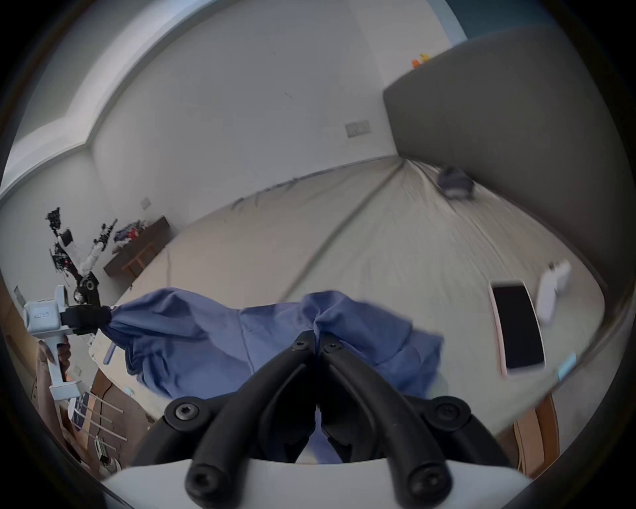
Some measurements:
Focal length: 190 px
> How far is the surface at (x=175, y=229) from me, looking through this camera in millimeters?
1640 mm
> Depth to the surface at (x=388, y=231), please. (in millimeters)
437 mm
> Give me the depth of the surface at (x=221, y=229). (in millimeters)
934 mm
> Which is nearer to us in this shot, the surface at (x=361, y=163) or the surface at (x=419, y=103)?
The surface at (x=419, y=103)
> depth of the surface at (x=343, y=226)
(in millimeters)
524 mm
